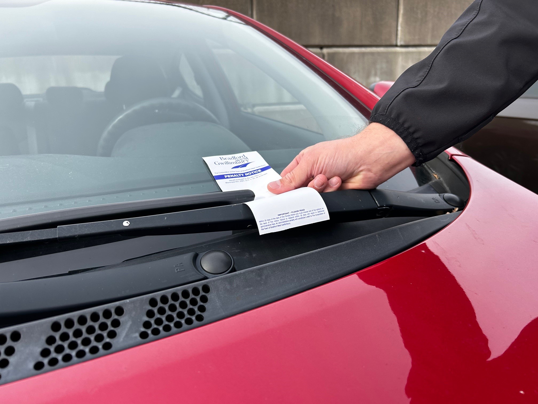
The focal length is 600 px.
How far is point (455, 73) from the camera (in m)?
0.83
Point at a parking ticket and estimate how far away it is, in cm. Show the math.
Position in the image: (265, 199)
Endpoints: (203, 158), (327, 219)
Apparent size = sqrt((327 - 203)**2 + (219 - 158)**2) = 138 px
Physical size ~ 17.4 cm
Distance = focal length * physical size / apparent size = 600 * 17.4 / 138 = 75.7 cm
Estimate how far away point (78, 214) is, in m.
0.69
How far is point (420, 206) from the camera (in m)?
0.80
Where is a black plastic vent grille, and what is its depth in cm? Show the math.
Position in the image: (79, 337)
Endpoints: (33, 365), (123, 313)
Apparent size = sqrt((123 - 33)**2 + (365 - 313)**2) = 104 px
Physical size ~ 10.4 cm
Distance = focal length * physical size / apparent size = 600 * 10.4 / 104 = 60.0 cm
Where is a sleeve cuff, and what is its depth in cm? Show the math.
Position in the image: (402, 135)
Endpoints: (376, 113), (426, 160)
Apparent size = sqrt((426 - 376)**2 + (160 - 113)**2) = 69 px
Physical size ~ 9.7 cm
Distance = focal length * physical size / apparent size = 600 * 9.7 / 69 = 84.3 cm
